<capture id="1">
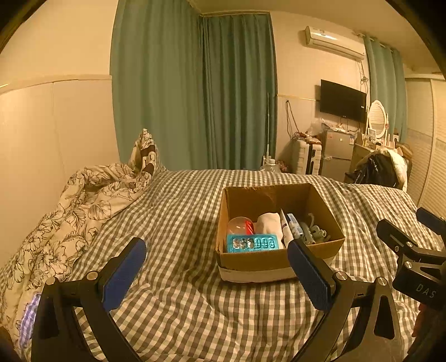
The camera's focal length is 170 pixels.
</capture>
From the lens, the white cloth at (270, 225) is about 32.8 centimeters away.
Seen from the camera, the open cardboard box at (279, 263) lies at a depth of 24.1 centimeters.
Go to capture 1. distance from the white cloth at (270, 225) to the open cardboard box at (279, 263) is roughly 9.8 centimeters
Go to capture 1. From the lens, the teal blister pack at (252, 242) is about 30.0 centimeters away.
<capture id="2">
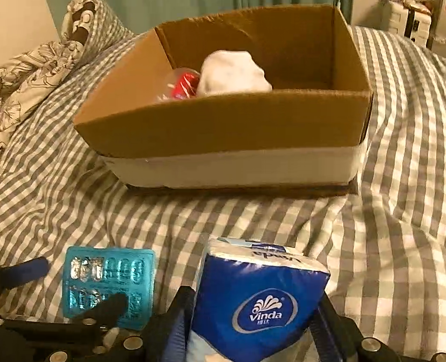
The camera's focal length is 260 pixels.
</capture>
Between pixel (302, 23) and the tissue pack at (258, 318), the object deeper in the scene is pixel (302, 23).
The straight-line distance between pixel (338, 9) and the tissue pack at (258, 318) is 29.3 centimeters.
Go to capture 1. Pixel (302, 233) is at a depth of 31.1 centimeters.
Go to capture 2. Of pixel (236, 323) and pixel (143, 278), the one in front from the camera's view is pixel (236, 323).
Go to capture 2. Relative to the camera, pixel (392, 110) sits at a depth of 25.8 centimeters.
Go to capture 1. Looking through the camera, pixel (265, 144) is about 221.6 centimeters away.
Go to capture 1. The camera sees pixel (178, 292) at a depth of 27.5 centimeters.
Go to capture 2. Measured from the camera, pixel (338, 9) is 22.0 centimeters away.
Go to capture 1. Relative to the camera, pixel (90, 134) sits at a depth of 54.7 centimeters.
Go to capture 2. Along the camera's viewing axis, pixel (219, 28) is 28.3 centimeters out.
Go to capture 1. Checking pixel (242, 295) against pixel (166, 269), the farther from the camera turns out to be pixel (166, 269).
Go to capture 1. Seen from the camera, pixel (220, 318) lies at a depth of 23.6 centimeters.
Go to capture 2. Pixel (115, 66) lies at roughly 23.7 centimeters from the camera.
